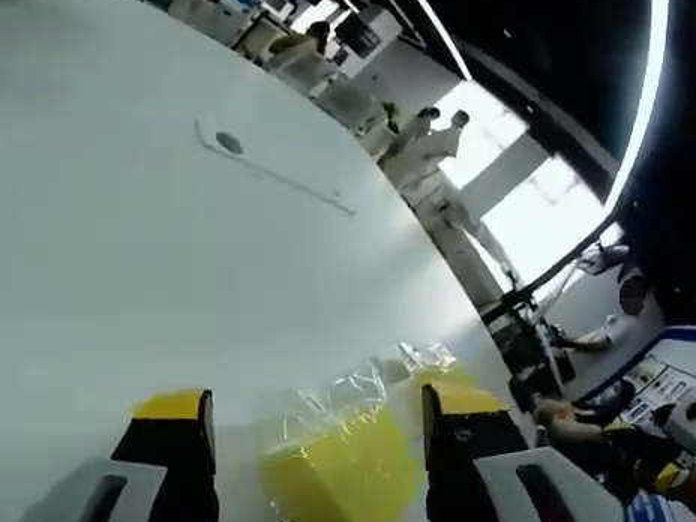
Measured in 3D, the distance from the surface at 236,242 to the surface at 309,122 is 60 cm.
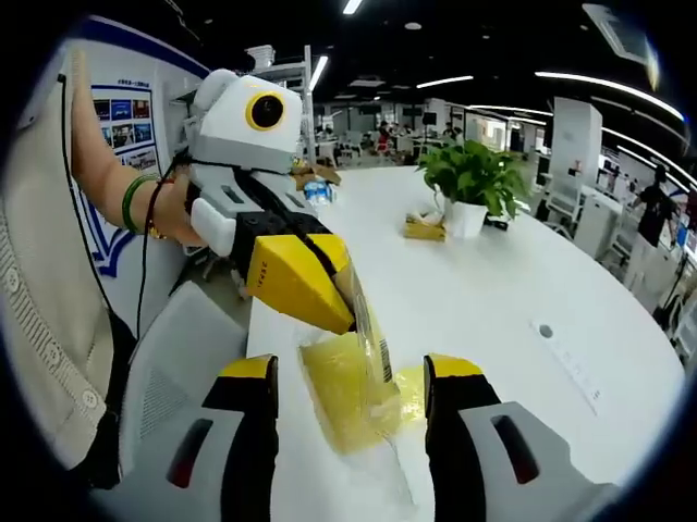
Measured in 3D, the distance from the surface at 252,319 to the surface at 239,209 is 42 cm.
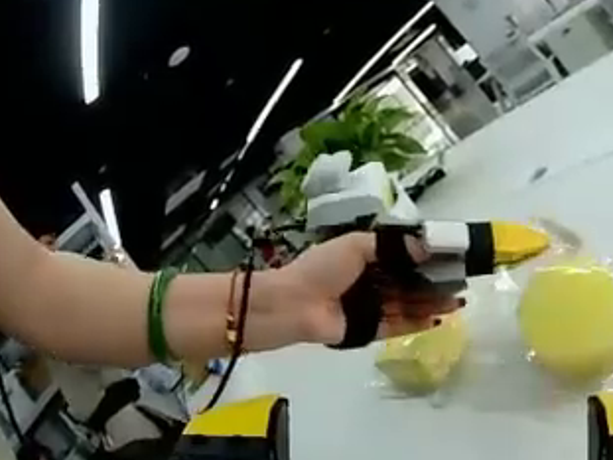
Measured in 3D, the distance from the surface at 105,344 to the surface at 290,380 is 48 cm.
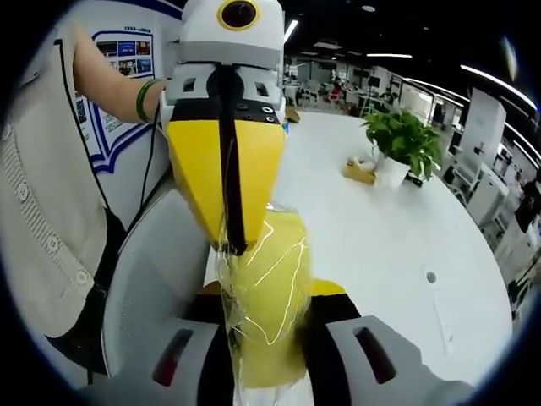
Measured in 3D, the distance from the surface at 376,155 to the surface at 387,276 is 53 cm.
